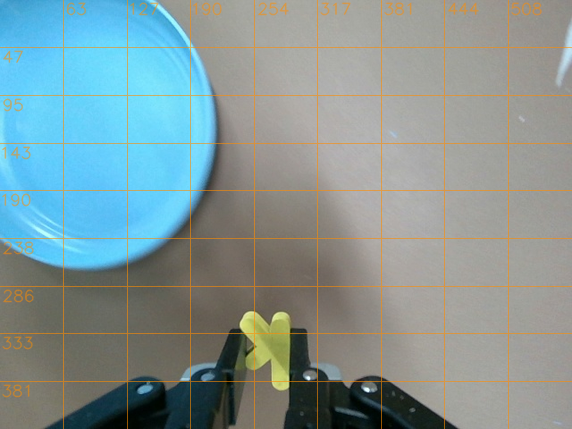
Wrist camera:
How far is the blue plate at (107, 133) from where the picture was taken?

About 25.4 centimeters from the camera.

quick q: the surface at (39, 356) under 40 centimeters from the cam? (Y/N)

Y

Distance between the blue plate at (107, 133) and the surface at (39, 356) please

Somewhere around 19.2 centimeters.

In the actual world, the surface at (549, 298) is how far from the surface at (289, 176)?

About 20.0 centimeters apart.

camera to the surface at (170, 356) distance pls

The surface at (170, 356) sits about 27.1 centimeters away.

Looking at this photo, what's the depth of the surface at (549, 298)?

Approximately 23.8 centimeters.

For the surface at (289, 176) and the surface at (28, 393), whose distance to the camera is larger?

That would be the surface at (28, 393).

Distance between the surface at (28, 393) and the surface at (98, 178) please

Approximately 19.2 centimeters.

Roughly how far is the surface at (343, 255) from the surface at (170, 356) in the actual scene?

I get 15.8 centimeters.

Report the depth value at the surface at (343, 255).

Somewhere near 25.0 centimeters.

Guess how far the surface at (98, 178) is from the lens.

Around 25.8 centimeters.

